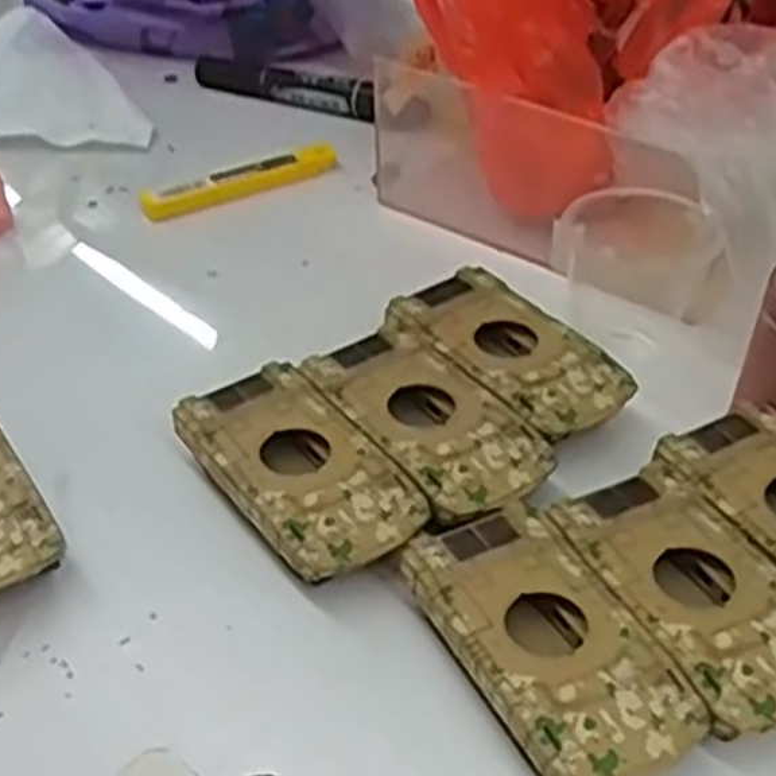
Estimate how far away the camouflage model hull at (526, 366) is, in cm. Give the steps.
Edges: (423, 290), (610, 419)
Real size ~ 8.8 cm
Size in pixels = sqrt((610 - 423)**2 + (419 - 290)**2) = 227 px
Focal length ~ 1060 px
Distance from the camera = focal length * real size / size in pixels = 1060 * 8.8 / 227 = 41.1 cm
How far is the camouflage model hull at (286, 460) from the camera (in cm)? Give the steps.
Edges: (226, 385), (381, 559)
Real size ~ 8.1 cm
Size in pixels = sqrt((381 - 226)**2 + (559 - 385)**2) = 233 px
Distance from the camera = focal length * real size / size in pixels = 1060 * 8.1 / 233 = 36.8 cm
